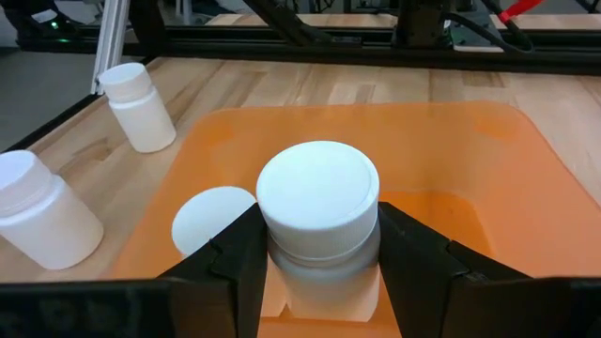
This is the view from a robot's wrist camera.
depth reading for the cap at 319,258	10.0 centimeters
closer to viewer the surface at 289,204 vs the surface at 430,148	the surface at 289,204
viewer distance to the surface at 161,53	43.9 centimeters
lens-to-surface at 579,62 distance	30.1 centimeters
